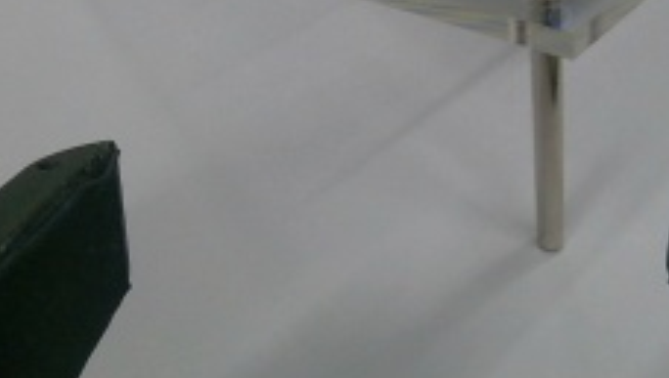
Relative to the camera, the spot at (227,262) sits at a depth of 15.4cm.
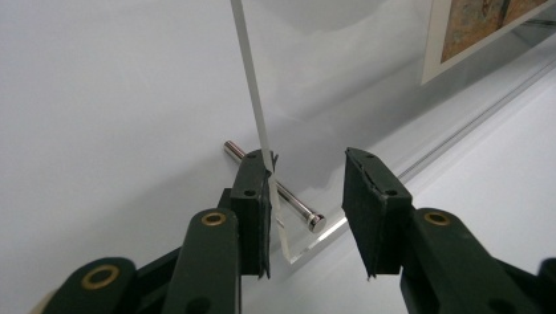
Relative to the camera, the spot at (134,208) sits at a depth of 12.9cm.
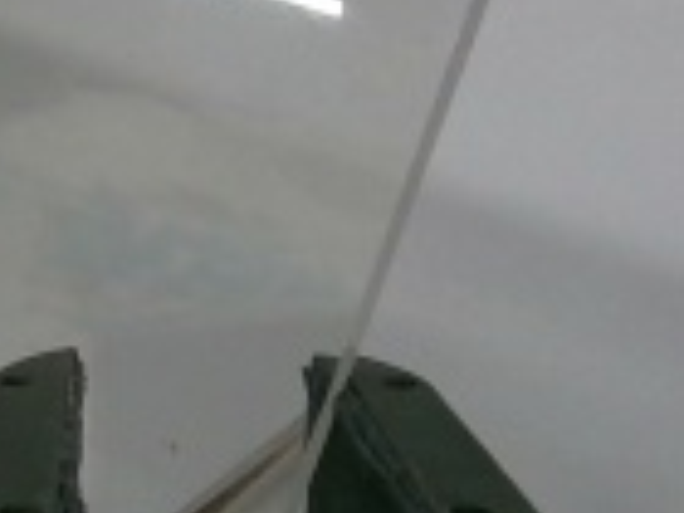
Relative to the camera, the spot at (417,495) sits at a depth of 8.0cm.
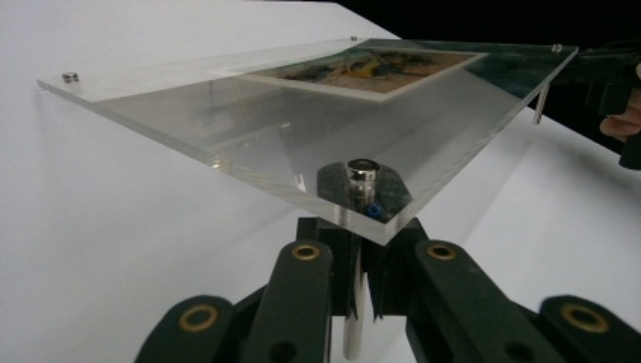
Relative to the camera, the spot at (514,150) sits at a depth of 31.2cm.
